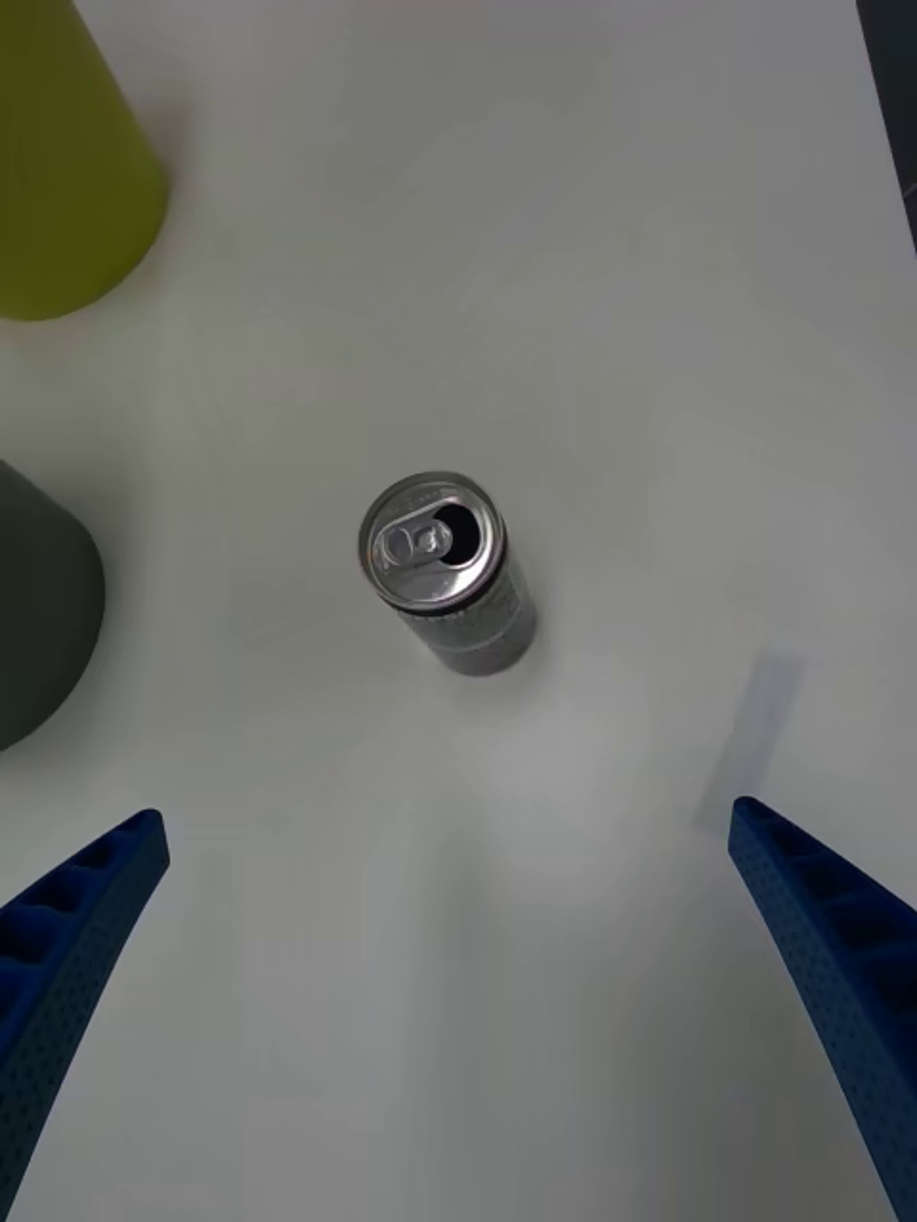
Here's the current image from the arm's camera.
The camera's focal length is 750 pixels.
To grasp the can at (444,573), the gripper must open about 4.5 centimetres.
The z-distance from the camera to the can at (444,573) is 25.8 centimetres.
